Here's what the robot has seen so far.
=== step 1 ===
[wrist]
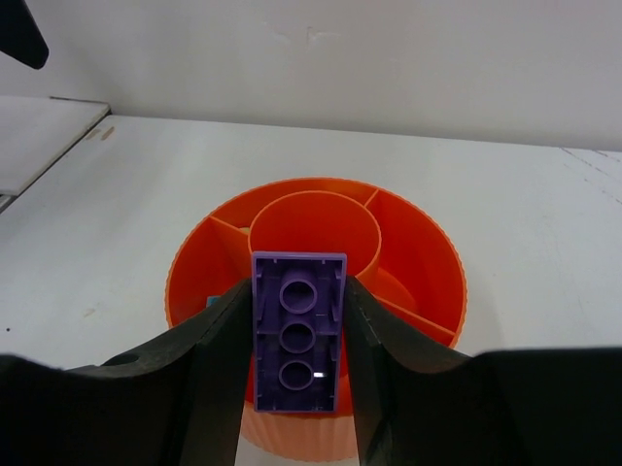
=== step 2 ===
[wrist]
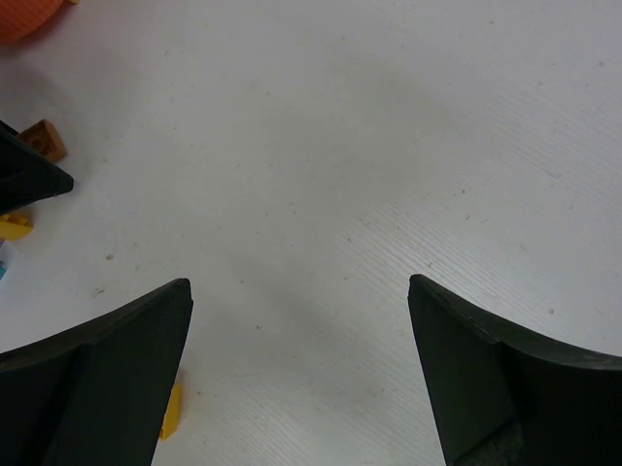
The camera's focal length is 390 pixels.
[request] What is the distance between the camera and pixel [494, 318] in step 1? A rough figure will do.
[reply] Around 28cm
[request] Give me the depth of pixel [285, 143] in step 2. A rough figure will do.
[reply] Around 30cm
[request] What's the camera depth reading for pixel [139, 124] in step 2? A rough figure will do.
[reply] Around 31cm
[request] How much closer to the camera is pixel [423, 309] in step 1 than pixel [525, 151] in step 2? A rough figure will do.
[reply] 4cm
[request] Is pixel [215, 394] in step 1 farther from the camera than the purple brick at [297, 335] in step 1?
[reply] No
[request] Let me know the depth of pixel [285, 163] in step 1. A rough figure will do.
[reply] Around 42cm
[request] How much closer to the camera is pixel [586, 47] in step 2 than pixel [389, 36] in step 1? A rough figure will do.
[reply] 11cm
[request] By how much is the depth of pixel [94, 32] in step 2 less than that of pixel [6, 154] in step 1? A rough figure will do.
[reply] 12cm
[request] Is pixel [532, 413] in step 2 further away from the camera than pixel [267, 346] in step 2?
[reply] No
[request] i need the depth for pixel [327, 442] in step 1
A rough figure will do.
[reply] Around 17cm
